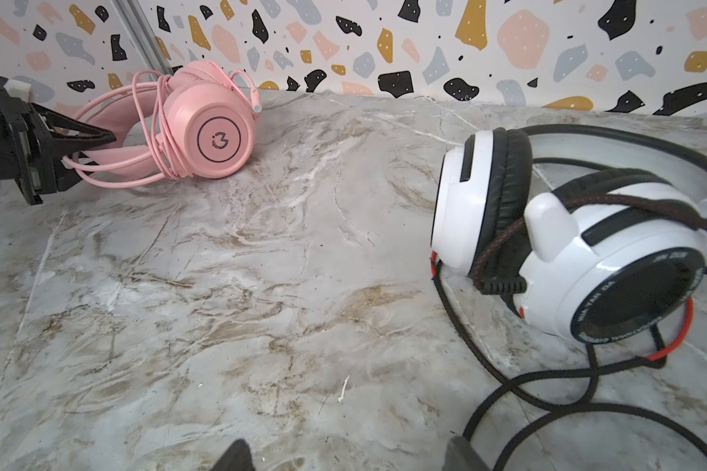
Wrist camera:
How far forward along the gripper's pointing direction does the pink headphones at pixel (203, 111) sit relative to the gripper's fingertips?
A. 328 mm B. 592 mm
A. 328 mm
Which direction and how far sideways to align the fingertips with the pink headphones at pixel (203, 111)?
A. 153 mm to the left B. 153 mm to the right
A. 153 mm to the left
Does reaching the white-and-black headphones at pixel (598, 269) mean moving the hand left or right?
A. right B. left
A. right
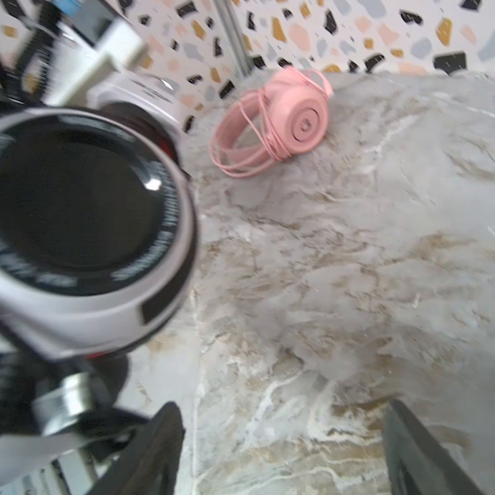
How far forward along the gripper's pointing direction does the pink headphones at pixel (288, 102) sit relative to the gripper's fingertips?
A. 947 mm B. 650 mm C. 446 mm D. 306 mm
C. 446 mm
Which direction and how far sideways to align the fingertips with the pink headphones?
14 mm to the right
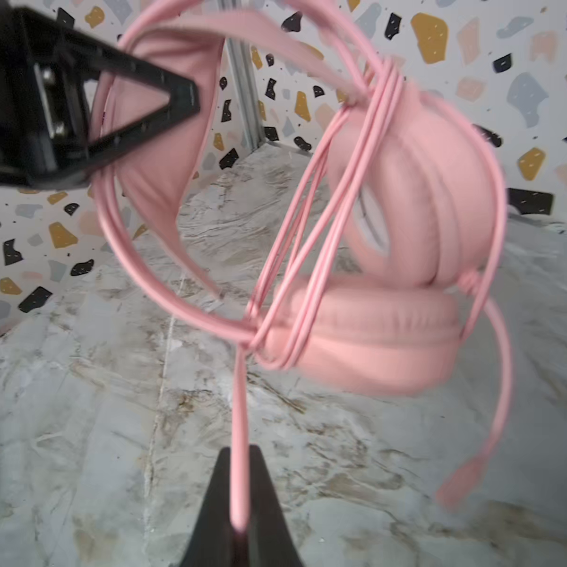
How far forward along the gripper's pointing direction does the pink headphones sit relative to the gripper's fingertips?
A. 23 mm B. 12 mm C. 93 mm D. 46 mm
C. 93 mm
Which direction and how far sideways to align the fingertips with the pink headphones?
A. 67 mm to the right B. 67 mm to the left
A. 67 mm to the right
